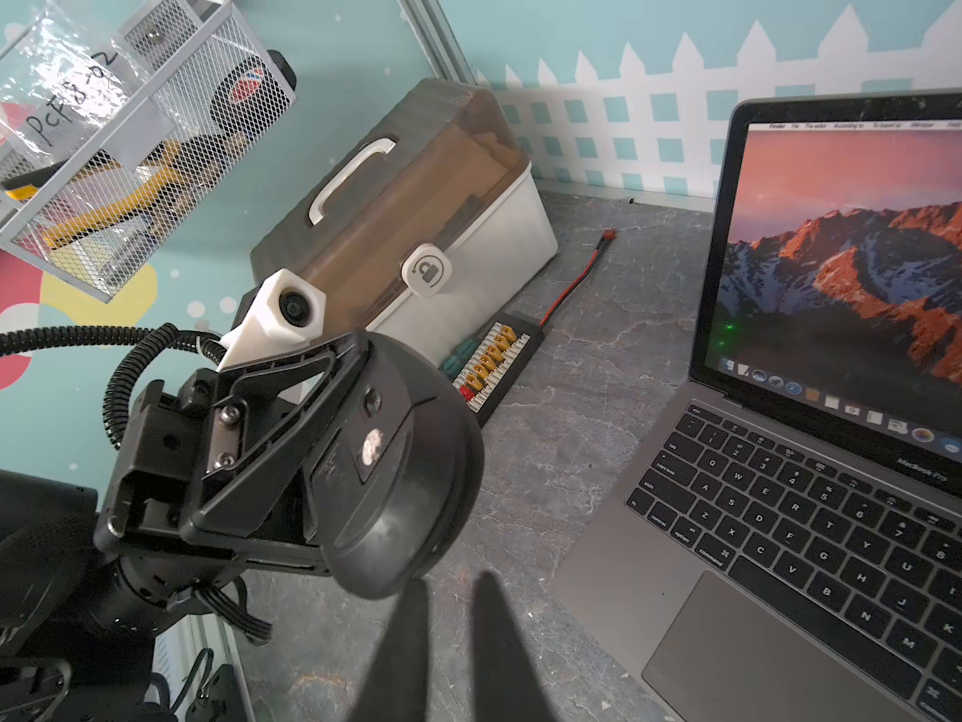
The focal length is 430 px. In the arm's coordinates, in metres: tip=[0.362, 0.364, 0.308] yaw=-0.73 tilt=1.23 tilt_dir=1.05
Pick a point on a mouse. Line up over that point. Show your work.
Mouse: pixel (397, 473)
Going straight down, the gripper lands at: (663, 712)
Error right in the picture ≈ -0.009 m
Error up in the picture ≈ 0.028 m
Picture right, in the arm's axes = (cos(yaw), sin(yaw)) = (cos(-0.73), sin(-0.73)) = (0.745, -0.667)
Picture up, in the arm's axes = (-sin(yaw), cos(yaw)) = (0.667, 0.745)
Move = error right × picture right + error up × picture up = -0.009 × (0.745, -0.667) + 0.028 × (0.667, 0.745) = (0.012, 0.027) m
New position = tip + move = (0.362, 0.364) + (0.012, 0.027) = (0.374, 0.391) m
Distance to move = √(0.012² + 0.027²) = 0.030 m
Lined up before moving (within 0.02 m)? 0.030 ≥ 0.02, so no
